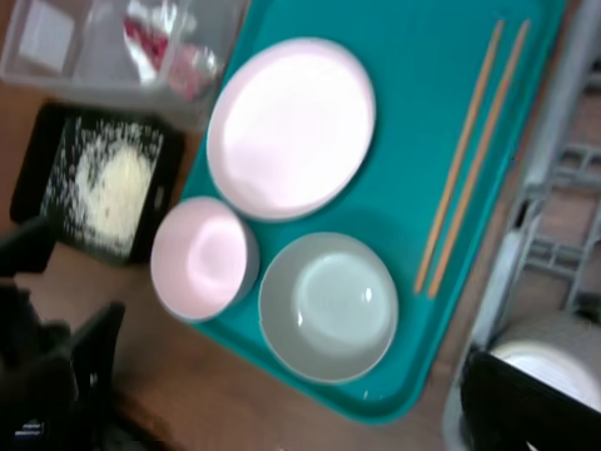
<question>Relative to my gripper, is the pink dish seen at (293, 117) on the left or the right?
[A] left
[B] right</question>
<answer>B</answer>
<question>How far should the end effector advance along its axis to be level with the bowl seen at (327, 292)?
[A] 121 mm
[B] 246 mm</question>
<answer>B</answer>
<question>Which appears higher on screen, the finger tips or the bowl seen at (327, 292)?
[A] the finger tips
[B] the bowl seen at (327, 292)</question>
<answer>B</answer>
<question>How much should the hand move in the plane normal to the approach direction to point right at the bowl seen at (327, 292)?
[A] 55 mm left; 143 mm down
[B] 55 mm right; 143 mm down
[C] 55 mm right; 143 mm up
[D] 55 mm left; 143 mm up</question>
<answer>B</answer>
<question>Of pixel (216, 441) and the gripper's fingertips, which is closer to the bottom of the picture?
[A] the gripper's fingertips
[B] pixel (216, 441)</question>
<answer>B</answer>
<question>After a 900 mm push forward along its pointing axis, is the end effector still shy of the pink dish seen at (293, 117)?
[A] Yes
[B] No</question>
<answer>B</answer>
